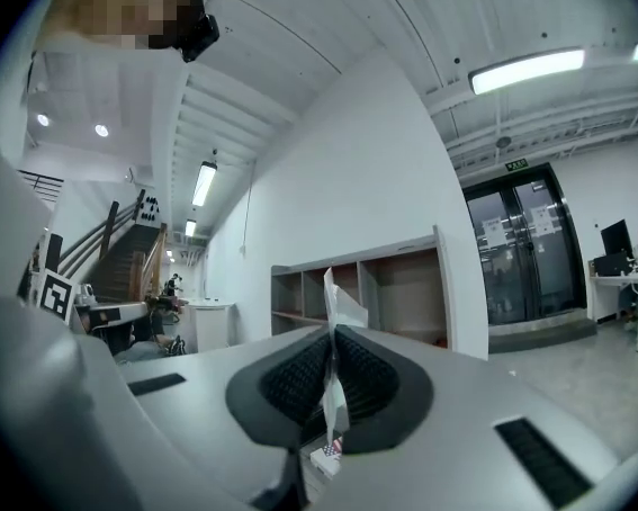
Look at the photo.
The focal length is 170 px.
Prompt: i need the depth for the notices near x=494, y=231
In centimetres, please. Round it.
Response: 190 centimetres

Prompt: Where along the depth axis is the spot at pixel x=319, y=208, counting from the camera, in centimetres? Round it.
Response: 95 centimetres

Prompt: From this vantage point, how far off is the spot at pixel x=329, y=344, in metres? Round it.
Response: 0.10 metres

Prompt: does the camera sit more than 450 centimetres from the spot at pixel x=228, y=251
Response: no

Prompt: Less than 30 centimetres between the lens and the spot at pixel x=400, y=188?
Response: no

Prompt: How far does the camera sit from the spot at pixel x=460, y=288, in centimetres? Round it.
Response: 40 centimetres

